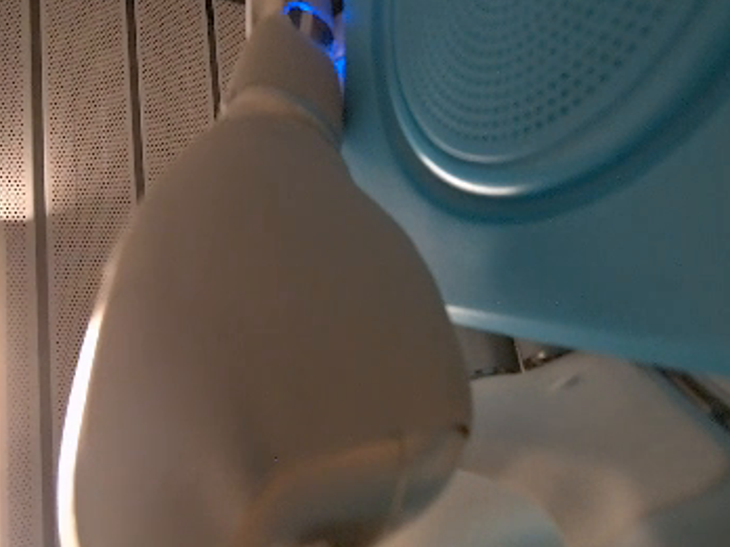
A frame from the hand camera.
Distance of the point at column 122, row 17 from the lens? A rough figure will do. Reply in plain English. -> Somewhere near 1098mm.
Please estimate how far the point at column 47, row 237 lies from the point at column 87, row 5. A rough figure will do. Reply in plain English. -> 497mm
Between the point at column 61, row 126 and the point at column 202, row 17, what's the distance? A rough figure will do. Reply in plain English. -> approx 446mm
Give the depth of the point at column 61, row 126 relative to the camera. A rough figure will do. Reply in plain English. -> Roughly 1006mm from the viewpoint.
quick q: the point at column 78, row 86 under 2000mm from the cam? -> Yes.
